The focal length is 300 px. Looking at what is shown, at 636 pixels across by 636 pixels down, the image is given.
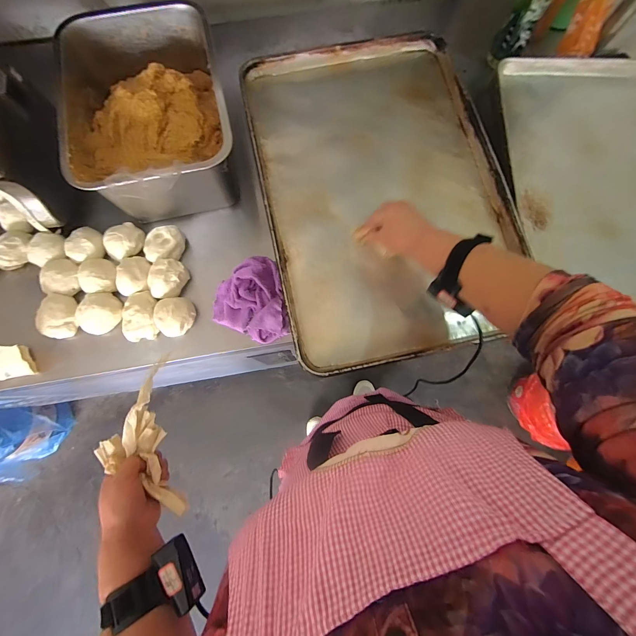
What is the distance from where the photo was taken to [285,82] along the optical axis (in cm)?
59.4

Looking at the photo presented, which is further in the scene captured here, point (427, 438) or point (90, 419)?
point (90, 419)

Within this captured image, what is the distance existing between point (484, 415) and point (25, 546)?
192.3cm

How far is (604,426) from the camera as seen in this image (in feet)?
0.695

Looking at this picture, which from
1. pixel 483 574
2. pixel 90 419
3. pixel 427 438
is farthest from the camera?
pixel 90 419

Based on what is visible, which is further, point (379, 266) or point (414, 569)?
point (379, 266)

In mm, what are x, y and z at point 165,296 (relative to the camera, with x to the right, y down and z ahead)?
(-282, -41, 554)

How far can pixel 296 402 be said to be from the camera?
1.339 metres

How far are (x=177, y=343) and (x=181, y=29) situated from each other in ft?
1.942

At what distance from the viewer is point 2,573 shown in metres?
1.171

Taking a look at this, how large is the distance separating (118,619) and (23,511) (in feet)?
4.726

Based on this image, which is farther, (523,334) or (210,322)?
(210,322)

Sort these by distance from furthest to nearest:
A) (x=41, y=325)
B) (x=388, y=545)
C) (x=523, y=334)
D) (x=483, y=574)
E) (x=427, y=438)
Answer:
(x=41, y=325), (x=523, y=334), (x=427, y=438), (x=388, y=545), (x=483, y=574)

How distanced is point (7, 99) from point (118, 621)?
76.2 cm

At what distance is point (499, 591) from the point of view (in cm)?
15.9

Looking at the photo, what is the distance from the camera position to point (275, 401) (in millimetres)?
1344

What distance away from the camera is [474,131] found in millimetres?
547

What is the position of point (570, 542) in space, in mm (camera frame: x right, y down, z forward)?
(133, 119, 158)

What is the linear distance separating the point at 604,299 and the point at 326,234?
14.57 inches

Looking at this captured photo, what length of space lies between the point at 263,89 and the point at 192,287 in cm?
40.9

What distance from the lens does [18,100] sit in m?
0.513

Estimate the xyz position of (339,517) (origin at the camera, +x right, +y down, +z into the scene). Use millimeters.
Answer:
(17, 158, 237)

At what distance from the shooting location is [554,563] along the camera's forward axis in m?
0.158
